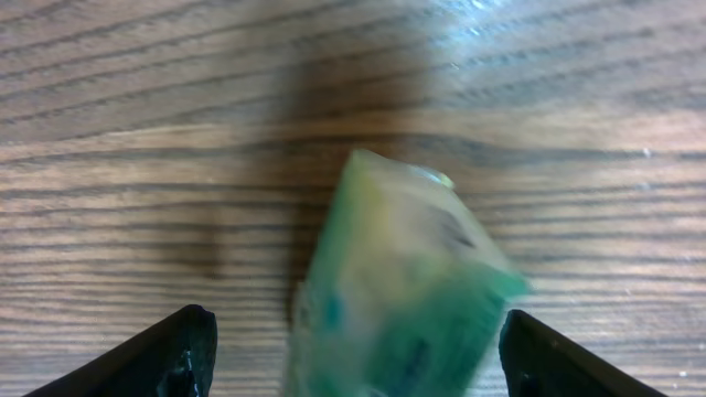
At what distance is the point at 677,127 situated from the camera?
0.09m

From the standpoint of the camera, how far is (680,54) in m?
0.08

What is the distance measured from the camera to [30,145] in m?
0.10

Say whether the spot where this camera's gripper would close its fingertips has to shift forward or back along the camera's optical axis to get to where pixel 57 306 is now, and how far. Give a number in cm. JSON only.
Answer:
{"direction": "forward", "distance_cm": 2.1}

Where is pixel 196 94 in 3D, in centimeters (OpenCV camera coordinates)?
(-4.0, -2.7, 9.2)

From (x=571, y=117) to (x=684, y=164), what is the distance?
0.106ft

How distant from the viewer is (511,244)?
0.10 meters

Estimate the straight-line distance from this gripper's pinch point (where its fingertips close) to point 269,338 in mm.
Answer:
35

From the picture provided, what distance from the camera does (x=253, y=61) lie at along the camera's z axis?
88 millimetres

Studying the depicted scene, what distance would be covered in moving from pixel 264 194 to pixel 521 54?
74 millimetres

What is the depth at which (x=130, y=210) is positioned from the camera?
103mm

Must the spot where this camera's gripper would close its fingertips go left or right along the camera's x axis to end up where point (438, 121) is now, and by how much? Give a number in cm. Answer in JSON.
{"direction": "right", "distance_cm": 2.2}

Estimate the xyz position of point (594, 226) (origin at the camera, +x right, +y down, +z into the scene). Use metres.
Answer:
(0.066, 0.007, 0.097)

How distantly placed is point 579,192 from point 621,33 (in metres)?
0.04

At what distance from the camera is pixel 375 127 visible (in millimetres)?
92

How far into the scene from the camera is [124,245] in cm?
10.8

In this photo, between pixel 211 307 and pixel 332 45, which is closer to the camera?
pixel 332 45

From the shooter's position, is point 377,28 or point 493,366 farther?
point 493,366

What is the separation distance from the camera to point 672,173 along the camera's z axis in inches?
3.59

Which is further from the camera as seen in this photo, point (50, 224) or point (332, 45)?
point (50, 224)

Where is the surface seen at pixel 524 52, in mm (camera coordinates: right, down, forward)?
(40, -35, 84)

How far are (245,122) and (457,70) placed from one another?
0.06 metres

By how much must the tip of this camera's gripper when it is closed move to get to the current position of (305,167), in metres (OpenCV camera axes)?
(-0.012, -0.042, 0.001)

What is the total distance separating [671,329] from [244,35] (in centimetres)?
14.6

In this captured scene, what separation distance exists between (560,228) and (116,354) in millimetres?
108
